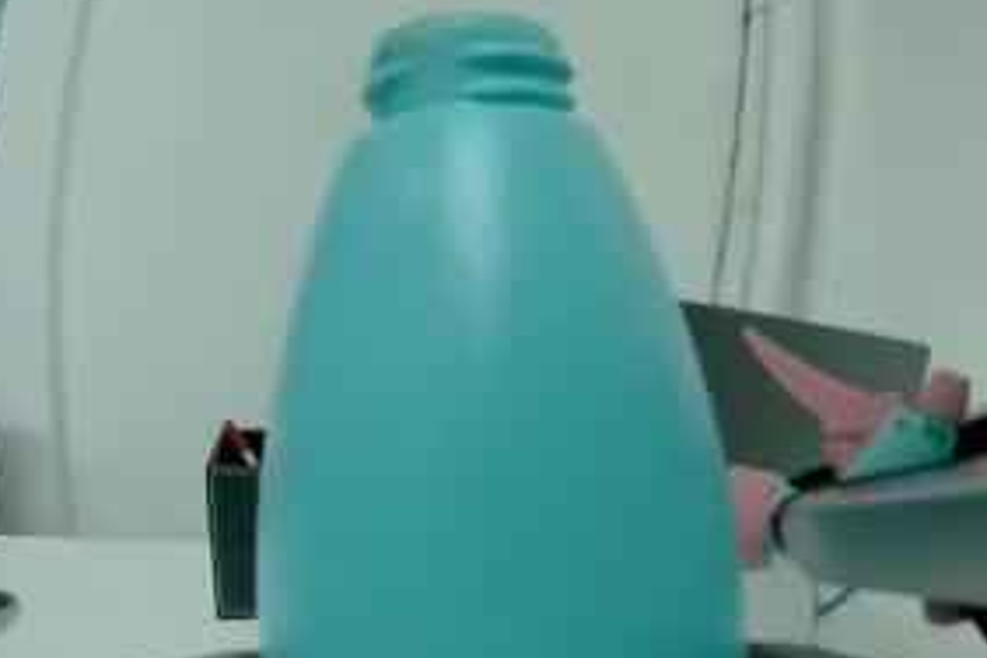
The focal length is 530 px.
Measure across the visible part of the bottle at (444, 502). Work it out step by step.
Physical size ≈ 7.3 cm
Opposite edges: (262, 514), (726, 484)
Apparent size = sqrt((726 - 262)^2 + (514 - 484)^2) = 465 px
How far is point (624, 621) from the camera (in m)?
0.065
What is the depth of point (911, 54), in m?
0.682
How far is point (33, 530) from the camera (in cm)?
51.4
